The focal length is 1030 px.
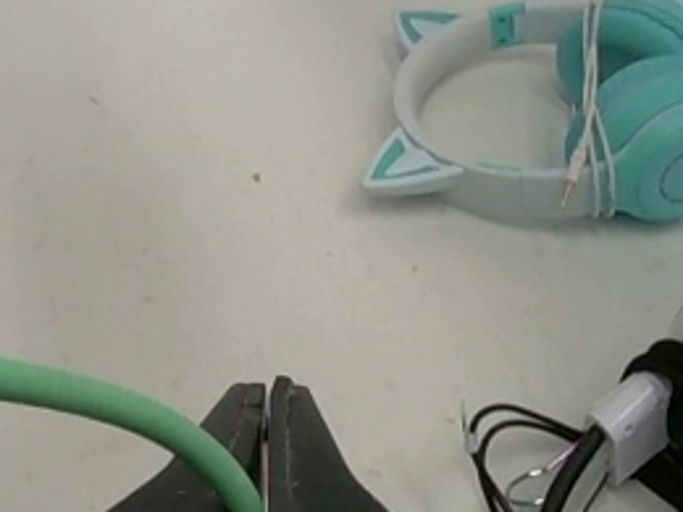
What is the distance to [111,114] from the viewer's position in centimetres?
60.0

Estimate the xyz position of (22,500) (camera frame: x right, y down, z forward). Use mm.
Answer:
(-129, 99, 408)

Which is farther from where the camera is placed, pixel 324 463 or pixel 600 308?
pixel 600 308

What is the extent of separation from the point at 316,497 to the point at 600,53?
0.513 meters

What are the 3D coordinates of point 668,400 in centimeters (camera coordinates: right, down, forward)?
(12.5, 5.5, 39.4)

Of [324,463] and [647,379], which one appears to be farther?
[647,379]

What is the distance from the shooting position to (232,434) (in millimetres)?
121

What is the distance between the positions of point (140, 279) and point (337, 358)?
0.108 m

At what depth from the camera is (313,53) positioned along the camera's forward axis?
653mm

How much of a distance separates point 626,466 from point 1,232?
12.77 inches

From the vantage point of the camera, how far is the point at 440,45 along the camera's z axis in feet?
2.034

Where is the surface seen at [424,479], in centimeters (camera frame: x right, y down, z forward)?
(3.4, 9.3, 42.5)

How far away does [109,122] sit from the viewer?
594 millimetres

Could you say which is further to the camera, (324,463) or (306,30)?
(306,30)

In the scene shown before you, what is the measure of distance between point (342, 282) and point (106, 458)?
5.79 inches

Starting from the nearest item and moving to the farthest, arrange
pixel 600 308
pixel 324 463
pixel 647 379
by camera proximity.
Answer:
pixel 324 463
pixel 647 379
pixel 600 308

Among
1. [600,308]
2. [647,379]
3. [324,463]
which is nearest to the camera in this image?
[324,463]

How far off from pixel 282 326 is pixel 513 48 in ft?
0.875

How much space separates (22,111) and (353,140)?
0.194 meters

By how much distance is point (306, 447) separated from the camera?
0.115 m

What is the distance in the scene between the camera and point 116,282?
1.642ft

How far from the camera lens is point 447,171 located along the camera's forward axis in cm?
52.6

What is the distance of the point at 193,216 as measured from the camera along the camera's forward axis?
1.766ft
